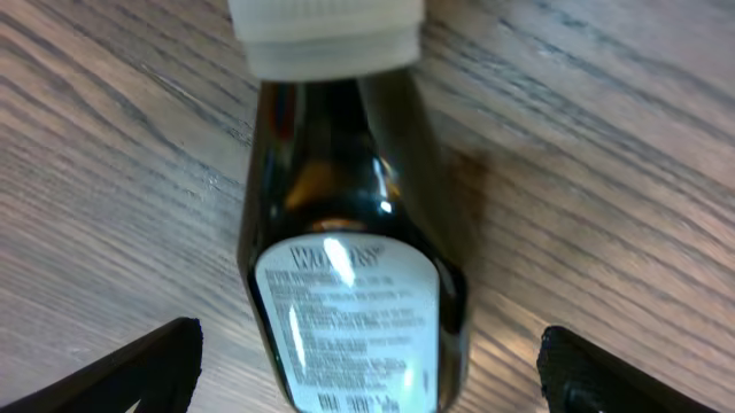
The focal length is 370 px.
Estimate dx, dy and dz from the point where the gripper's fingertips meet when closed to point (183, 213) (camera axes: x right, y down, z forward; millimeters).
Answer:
(-52, -32, 9)

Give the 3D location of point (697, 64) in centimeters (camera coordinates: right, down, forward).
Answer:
(7.0, -3.0, 7.8)

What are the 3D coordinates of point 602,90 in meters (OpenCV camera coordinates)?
(0.051, -0.026, 0.082)

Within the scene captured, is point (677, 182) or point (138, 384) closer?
point (138, 384)

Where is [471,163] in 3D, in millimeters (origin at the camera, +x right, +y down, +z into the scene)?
(25, -11, 92)

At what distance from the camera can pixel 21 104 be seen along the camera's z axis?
91mm

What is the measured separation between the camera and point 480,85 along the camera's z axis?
8.3 centimetres

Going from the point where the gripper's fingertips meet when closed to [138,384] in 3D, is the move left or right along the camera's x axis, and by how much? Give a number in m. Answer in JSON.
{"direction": "left", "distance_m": 0.044}

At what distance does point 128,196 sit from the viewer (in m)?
0.103

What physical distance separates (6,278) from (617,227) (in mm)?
188

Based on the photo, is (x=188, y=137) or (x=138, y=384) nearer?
(x=138, y=384)

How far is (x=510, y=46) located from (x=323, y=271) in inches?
2.39

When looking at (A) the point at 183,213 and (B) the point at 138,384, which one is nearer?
(B) the point at 138,384

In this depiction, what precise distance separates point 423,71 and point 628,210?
0.215ft

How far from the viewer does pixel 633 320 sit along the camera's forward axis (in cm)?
11.6

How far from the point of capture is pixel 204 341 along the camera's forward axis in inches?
5.20

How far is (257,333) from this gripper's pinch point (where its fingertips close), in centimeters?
5.1

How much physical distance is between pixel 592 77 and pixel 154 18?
9.6 cm

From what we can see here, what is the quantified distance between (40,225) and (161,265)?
3.6 centimetres

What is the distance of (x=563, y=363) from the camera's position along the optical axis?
0.276 ft

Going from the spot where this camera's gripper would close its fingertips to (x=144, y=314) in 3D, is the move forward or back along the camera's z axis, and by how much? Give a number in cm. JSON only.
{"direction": "forward", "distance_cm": 3.1}

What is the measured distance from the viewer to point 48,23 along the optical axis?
81 millimetres

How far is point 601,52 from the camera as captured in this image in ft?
0.256

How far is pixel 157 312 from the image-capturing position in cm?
12.6

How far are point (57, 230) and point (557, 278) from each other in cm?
14.9
